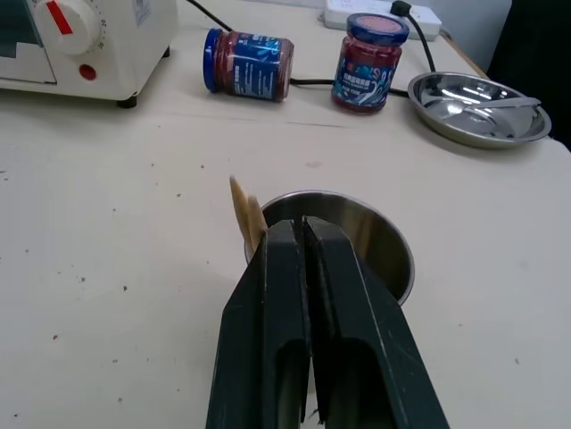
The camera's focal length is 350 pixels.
Question: please estimate depth for the spot at pixel column 194, row 89
(in m) Just the number.
Answer: 0.402

Question: please estimate depth for the spot at pixel column 295, row 250
(in m) Just the number.
Answer: 0.073

Question: please estimate depth for the spot at pixel column 261, row 110
(in m) Just the number.
Answer: 0.386

Question: please estimate depth for the spot at pixel column 166, row 388
(in m) Just the number.
Answer: 0.174

